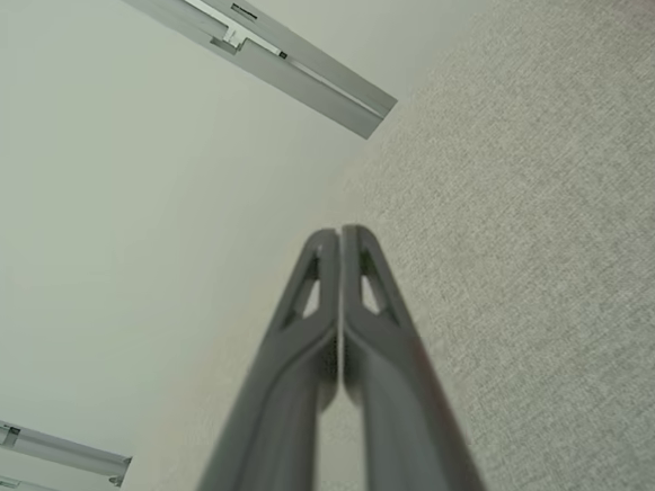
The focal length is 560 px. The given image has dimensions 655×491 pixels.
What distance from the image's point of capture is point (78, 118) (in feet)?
2.507

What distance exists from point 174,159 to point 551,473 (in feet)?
2.362

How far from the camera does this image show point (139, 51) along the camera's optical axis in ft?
2.328

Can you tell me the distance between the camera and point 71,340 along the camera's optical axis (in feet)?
3.444

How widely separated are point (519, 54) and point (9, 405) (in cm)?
122.7

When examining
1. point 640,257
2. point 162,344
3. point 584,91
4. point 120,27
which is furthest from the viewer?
point 162,344

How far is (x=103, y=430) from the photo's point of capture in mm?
1232

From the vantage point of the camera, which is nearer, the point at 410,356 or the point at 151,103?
the point at 410,356

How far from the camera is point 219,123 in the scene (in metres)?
0.781

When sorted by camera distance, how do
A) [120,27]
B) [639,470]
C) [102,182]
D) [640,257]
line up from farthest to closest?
[102,182] → [120,27] → [640,257] → [639,470]

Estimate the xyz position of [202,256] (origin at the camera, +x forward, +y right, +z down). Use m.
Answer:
(0.936, -0.210, 0.018)

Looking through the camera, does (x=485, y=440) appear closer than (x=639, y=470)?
No

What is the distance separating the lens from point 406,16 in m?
0.696

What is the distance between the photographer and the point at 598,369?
7.69 inches

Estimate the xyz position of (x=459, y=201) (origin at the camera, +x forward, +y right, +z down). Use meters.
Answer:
(0.298, 0.070, -0.024)

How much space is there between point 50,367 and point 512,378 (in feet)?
3.538

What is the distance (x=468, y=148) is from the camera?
312 millimetres

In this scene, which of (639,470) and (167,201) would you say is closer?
(639,470)

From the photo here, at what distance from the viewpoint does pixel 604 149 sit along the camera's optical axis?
0.746 feet

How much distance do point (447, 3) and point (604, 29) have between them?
0.479 meters

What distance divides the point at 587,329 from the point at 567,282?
2.2 centimetres

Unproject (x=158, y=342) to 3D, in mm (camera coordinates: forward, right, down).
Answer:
(1063, -319, 183)

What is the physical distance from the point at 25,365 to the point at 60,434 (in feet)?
0.768
